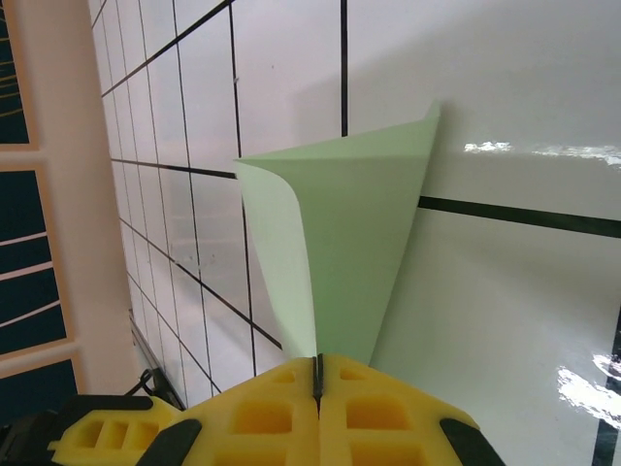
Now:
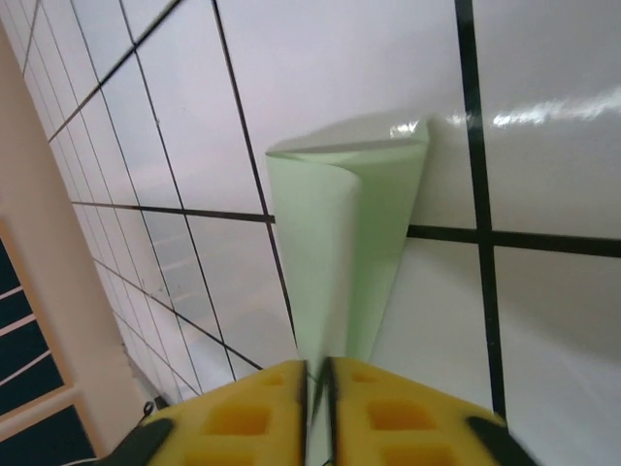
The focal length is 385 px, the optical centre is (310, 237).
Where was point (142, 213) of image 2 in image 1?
[190, 175]
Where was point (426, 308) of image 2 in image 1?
[532, 311]
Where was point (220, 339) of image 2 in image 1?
[248, 316]
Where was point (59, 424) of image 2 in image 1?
[54, 376]
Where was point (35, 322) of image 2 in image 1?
[51, 270]
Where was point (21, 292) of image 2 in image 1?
[45, 238]
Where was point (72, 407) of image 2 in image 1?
[69, 361]
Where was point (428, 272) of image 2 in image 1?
[547, 270]
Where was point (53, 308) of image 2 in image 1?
[72, 259]
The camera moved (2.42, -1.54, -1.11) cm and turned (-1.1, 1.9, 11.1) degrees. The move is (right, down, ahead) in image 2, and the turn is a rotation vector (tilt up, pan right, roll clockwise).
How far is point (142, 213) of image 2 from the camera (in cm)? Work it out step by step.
In image 1: (190, 175)
Lens distortion: small
With the camera's turn undone = (190, 175) rotated by (1.1, -1.9, -11.1) degrees = (165, 193)
Disparity in x = 165 - 142 = 23 px
Pixels from centre = 165 - 310 = -145 px
Depth = (focal length * move right - pixels from centre * move ahead) / disparity = (385 * 2.42 - (-145) * (-1.11)) / 23 = (931.7 - 160.95) / 23 = 770.75 / 23 = 33.5 cm
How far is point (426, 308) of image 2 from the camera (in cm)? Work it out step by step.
In image 1: (532, 311)
Lens distortion: small
With the camera's turn undone = (532, 311) rotated by (1.1, -1.9, -11.1) degrees = (524, 260)
Disparity in x = 524 - 426 = 98 px
Pixels from centre = 524 - 310 = 214 px
Depth = (focal length * move right - pixels from centre * move ahead) / disparity = (385 * 2.42 - 214 * (-1.11)) / 98 = (931.7 - (-237.54)) / 98 = 1169.24 / 98 = 11.9 cm
